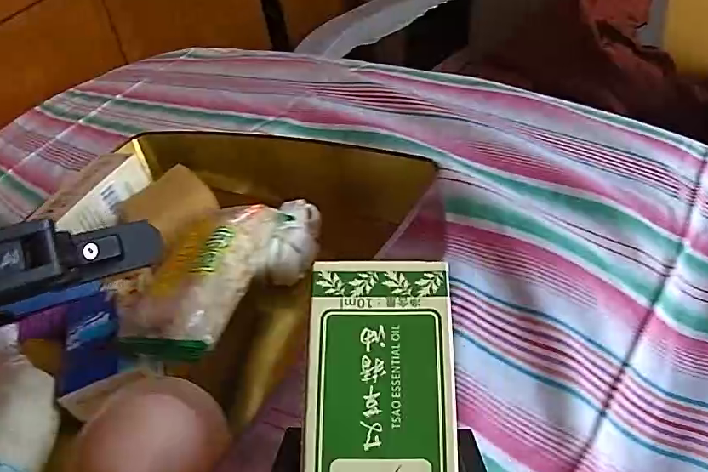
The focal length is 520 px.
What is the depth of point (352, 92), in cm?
45.7
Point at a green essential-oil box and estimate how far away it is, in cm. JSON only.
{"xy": [380, 418], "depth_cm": 10.2}
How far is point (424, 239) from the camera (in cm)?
25.4
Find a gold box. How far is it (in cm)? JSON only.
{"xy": [295, 163], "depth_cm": 32.1}
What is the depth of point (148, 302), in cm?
22.8
